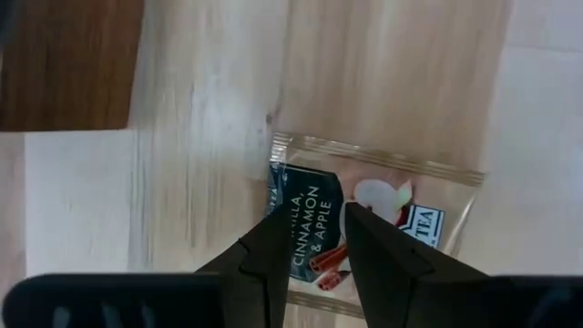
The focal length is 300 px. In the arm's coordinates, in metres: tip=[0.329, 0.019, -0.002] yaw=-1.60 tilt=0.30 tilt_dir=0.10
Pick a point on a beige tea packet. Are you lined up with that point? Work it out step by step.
Beige tea packet: pixel (329, 173)
Going straight down, the gripper lands at: (320, 216)
Gap right in the picture ≈ 0.004 m
Gap up in the picture ≈ 0.016 m
Picture right, in the arm's axes = (cos(yaw), sin(yaw)) = (cos(-1.60), sin(-1.60)) = (-0.029, -1.000)
Picture up, in the arm's axes = (-sin(yaw), cos(yaw)) = (1.000, -0.029)
Move = gap right × picture right + gap up × picture up = 0.004 × (-0.029, -1.000) + 0.016 × (1.000, -0.029) = (0.016, -0.004) m
New position = tip + move = (0.329, 0.019) + (0.016, -0.004) = (0.345, 0.015) m
Length of the move = √(0.016² + (-0.004)²) = 0.016 m
Lined up (within 0.02 m)? 0.016 < 0.02, so yes
